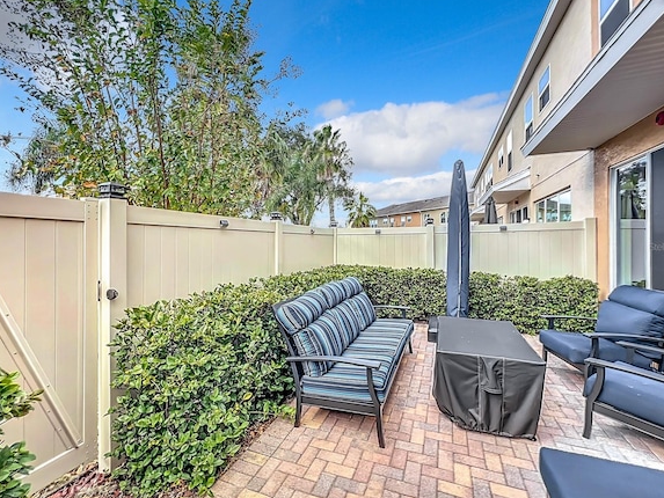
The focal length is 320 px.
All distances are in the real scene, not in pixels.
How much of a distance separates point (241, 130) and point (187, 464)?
3.77m

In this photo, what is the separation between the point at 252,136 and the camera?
4.50 metres

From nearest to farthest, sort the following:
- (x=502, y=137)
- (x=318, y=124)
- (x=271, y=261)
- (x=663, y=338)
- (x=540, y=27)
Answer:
(x=663, y=338)
(x=271, y=261)
(x=540, y=27)
(x=502, y=137)
(x=318, y=124)

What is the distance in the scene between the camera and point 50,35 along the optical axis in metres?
2.96

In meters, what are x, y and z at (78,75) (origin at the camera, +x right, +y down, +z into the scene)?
(-2.52, -1.72, 3.08)

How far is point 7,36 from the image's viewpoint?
2.92 metres

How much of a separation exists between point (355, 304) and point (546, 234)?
425cm

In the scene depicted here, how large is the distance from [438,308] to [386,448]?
13.5ft

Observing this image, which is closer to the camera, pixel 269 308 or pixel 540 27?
pixel 269 308

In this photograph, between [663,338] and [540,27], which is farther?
[540,27]

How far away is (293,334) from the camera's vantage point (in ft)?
10.0

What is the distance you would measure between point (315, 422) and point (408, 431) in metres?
0.88

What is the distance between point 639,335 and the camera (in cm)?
362

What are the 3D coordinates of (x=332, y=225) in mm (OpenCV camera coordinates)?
(-12, -617, 8210)

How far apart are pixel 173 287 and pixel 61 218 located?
118cm

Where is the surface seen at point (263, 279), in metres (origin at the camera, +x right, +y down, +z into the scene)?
(-0.99, 0.44, 4.56)

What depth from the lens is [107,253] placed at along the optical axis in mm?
2388

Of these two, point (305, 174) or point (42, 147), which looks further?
point (305, 174)

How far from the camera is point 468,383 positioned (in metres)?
3.01

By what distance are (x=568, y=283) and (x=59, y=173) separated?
755cm

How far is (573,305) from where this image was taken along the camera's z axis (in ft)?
18.3

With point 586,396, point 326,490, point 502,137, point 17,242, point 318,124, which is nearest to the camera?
point 17,242

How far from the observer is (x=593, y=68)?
347cm
